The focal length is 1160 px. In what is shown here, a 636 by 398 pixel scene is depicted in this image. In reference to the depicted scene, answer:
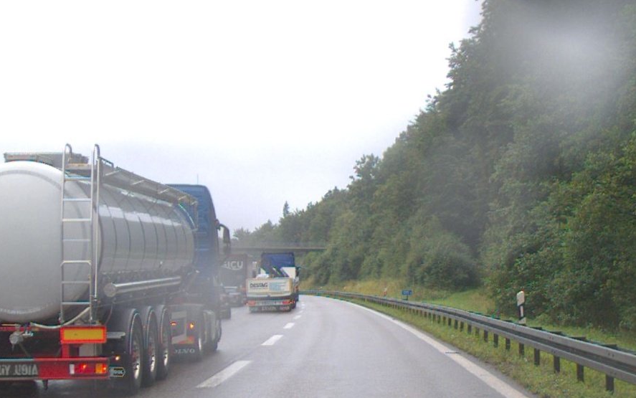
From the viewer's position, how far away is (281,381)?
59.0 ft

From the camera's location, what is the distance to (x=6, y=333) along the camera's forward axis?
16.5 m

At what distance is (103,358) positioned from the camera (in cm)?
1439

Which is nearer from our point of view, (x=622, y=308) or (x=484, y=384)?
(x=484, y=384)

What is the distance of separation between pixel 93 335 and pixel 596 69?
3469cm

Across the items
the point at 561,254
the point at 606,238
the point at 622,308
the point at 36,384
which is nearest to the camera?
the point at 36,384

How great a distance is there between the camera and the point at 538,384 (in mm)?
16168

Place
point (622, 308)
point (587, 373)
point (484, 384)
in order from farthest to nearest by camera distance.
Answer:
1. point (622, 308)
2. point (484, 384)
3. point (587, 373)

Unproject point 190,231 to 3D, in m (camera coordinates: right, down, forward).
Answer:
(-2.65, 0.65, 24.27)

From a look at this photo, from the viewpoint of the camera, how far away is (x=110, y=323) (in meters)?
14.5

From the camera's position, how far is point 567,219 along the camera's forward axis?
44.9m

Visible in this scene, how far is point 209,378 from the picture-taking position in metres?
19.0

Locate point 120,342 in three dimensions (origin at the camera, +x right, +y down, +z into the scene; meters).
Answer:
(-2.47, 1.71, 14.56)

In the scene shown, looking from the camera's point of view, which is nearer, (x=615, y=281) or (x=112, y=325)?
(x=112, y=325)

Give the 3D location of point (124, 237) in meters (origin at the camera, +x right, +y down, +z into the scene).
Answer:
(-2.73, 0.52, 16.54)

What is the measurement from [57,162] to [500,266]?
136 feet

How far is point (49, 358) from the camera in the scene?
52.7ft

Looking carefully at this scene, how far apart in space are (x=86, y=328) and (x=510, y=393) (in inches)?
229

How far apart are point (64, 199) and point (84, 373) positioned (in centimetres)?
212

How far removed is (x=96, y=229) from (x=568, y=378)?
7365mm

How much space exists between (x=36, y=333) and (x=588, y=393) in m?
6.87

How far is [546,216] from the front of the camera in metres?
46.4

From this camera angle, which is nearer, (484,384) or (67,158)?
(67,158)
